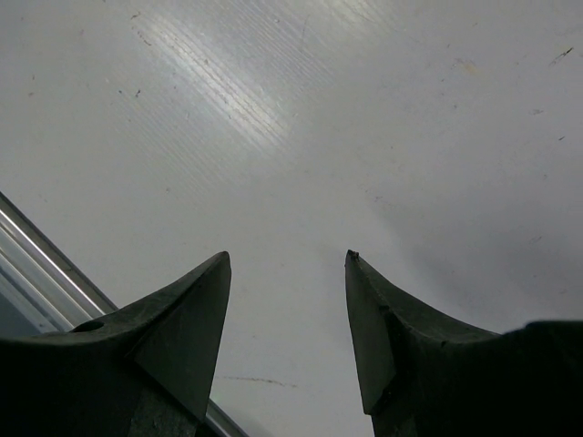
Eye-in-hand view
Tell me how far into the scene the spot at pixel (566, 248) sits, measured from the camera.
Its depth is about 210 mm.
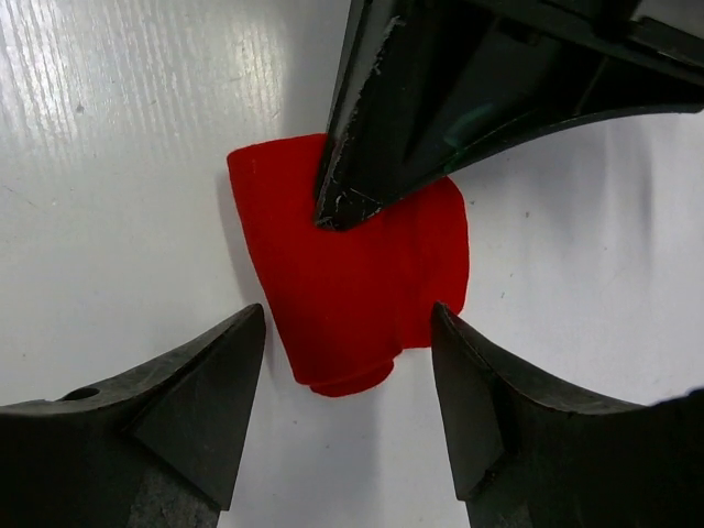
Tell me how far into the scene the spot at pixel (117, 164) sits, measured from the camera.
Its depth is about 141 mm.
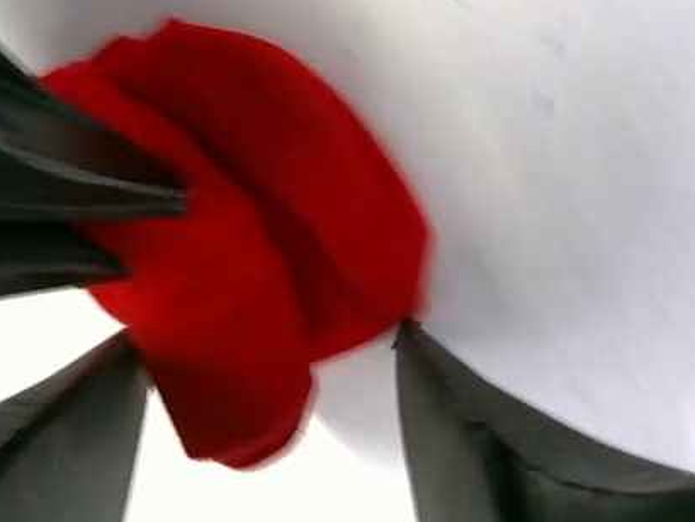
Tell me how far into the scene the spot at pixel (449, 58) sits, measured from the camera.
Its depth is about 117 mm.
